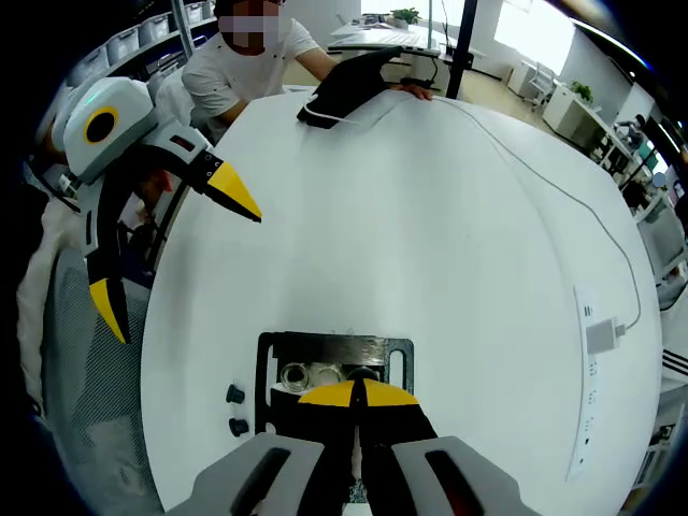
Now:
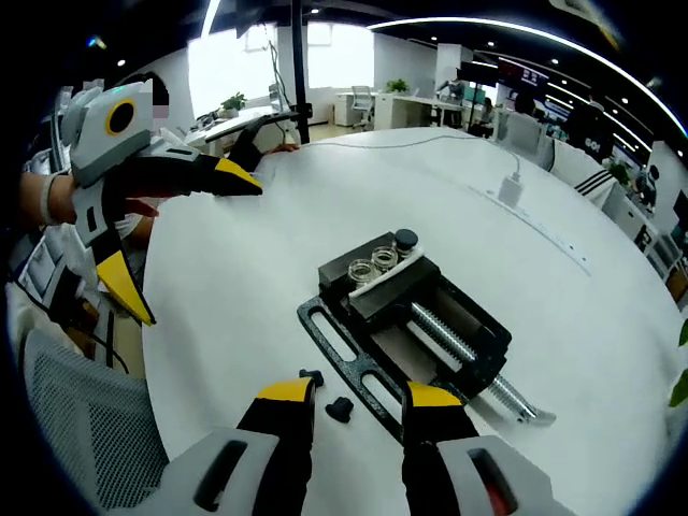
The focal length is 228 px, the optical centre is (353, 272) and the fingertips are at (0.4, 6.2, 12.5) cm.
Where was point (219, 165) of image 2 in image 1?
[215, 176]
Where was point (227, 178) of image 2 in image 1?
[220, 195]
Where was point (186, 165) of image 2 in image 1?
[181, 164]
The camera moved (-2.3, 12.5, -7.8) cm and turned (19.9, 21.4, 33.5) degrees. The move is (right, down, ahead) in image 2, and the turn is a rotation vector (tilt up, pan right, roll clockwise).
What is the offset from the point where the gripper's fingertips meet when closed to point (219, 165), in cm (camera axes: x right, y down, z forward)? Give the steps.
Same point in image 1: (215, 176)
Lens distortion: too large to triangulate
Depth: about 15.0 cm
Right of the camera: about -11.1 cm
Down from the camera: about -8.9 cm
From the fingertips = (right, down, depth) - fingertips = (-11.1, -8.9, 15.0) - (0.4, 6.2, 12.5) = (-11.5, -15.1, 2.5) cm
Would the fingertips close on that exact spot? no
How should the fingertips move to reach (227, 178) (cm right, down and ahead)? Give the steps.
Same point in image 1: (220, 195)
Lens distortion: too large to triangulate
Depth: about 15.4 cm
Right of the camera: about -10.3 cm
Down from the camera: about -7.6 cm
From the fingertips = (right, down, depth) - fingertips = (-10.3, -7.6, 15.4) - (0.4, 6.2, 12.5) = (-10.7, -13.8, 2.9) cm
Would the fingertips close on that exact spot? no
